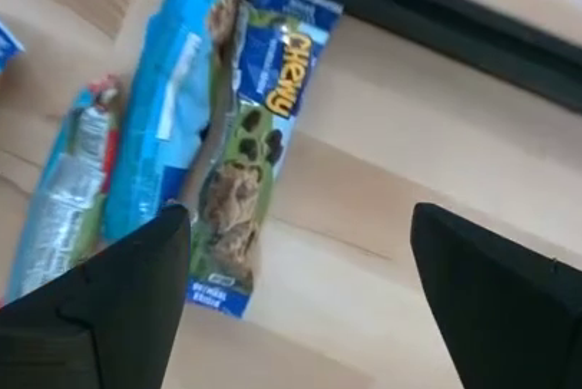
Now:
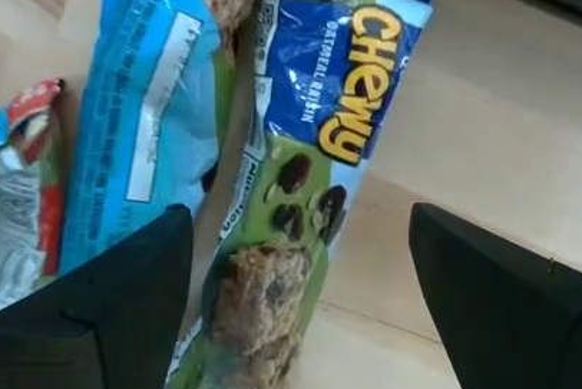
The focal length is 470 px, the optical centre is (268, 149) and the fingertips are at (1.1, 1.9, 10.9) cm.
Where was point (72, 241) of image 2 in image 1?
[123, 164]
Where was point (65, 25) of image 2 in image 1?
[119, 43]
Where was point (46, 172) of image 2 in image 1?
[111, 123]
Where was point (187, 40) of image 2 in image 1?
[194, 48]
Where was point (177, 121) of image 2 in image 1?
[187, 96]
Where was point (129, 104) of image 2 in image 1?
[161, 83]
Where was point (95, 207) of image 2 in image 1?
[138, 142]
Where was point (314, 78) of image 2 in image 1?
[263, 69]
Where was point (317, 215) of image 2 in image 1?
[265, 146]
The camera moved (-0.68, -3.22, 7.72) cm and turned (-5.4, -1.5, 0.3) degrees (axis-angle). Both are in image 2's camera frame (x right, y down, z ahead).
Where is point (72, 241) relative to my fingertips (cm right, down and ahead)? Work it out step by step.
Same point in image 1: (123, 164)
Lens distortion: small
Without the rotation = (123, 164) rotated by (5.4, 1.5, -0.3) degrees = (136, 120)
Parallax in y = 120 - 241 = -121 px
Pixels from centre = 120 - 149 = -29 px
Depth = (focal length × move down - pixels from centre × move ahead) / parallax = (470 × (-3.22) - (-29) × 7.72) / (-121) = (-1513.4 - (-223.88)) / (-121) = -1289.52 / (-121) = 10.7 cm
Right of the camera = (x - centre x) × depth / focal length = (72 - 268) × 10.7 / 470 = -4.5 cm
Down from the camera = (y - centre y) × depth / focal length = (241 - 149) × 10.7 / 470 = 2.1 cm
Offset = (right, down, depth) - fingertips = (-4.5, 2.1, 10.7) - (1.1, 1.9, 10.9) = (-5.6, 0.2, -0.2) cm
Between the fingers? no
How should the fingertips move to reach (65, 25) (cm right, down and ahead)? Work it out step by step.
Same point in image 1: (119, 43)
Lens distortion: small
Without the rotation = (119, 43) rotated by (5.4, 1.5, -0.3) degrees = (128, -3)
Parallax in x = 128 - 65 = 63 px
Pixels from centre = 128 - 268 = -140 px
Depth = (focal length × move right - pixels from centre × move ahead) / parallax = (470 × (-0.68) - (-140) × 7.72) / 63 = (-319.6 - (-1080.8)) / 63 = 761.2 / 63 = 12.1 cm
Right of the camera = (x - centre x) × depth / focal length = (65 - 268) × 12.1 / 470 = -5.2 cm
Down from the camera = (y - centre y) × depth / focal length = (25 - 149) × 12.1 / 470 = -3.2 cm
Offset = (right, down, depth) - fingertips = (-5.2, -3.2, 12.1) - (1.1, 1.9, 10.9) = (-6.3, -5.1, 1.2) cm
Between the fingers? no
